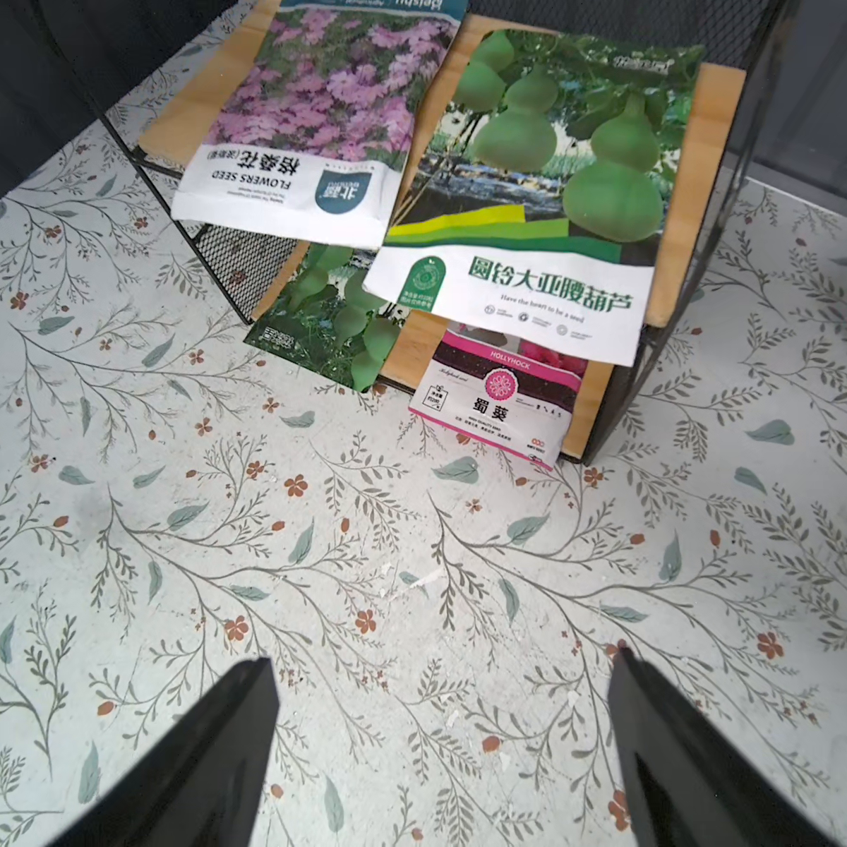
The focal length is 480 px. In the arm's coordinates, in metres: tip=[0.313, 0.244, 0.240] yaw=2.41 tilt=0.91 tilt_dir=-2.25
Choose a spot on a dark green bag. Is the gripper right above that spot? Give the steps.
Dark green bag: at (332, 323)
Where the gripper would land: (473, 666)
Offset right in the image: about -0.109 m
Offset up in the image: about 0.230 m
Image right, in the arm's axes = (cos(yaw), sin(yaw)) = (cos(2.41), sin(2.41)) = (-0.744, 0.668)
Image up, in the arm's axes = (-sin(yaw), cos(yaw)) = (-0.668, -0.744)
Move = offset right * image right + offset up * image up = -0.109 * (-0.744, 0.668) + 0.230 * (-0.668, -0.744) = (-0.073, -0.244) m
Target = tip + move = (0.313, 0.244) + (-0.073, -0.244) = (0.240, 0.000) m
Distance to move = sqrt((-0.073)^2 + (-0.244)^2) = 0.255 m
Lined up (within 0.02 m)? 0.255 >= 0.02, so no
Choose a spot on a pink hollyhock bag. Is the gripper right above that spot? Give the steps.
Pink hollyhock bag: at (497, 399)
Where the gripper would land: (473, 666)
Offset right in the image: about 0.022 m
Offset up in the image: about 0.166 m
Image right, in the arm's axes = (cos(yaw), sin(yaw)) = (cos(2.41), sin(2.41)) = (-0.744, 0.668)
Image up, in the arm's axes = (-sin(yaw), cos(yaw)) = (-0.668, -0.744)
Move = offset right * image right + offset up * image up = 0.022 * (-0.744, 0.668) + 0.166 * (-0.668, -0.744) = (-0.127, -0.109) m
Target = tip + move = (0.313, 0.244) + (-0.127, -0.109) = (0.186, 0.135) m
Distance to move = sqrt((-0.127)^2 + (-0.109)^2) = 0.167 m
Lined up (within 0.02 m)? 0.167 >= 0.02, so no
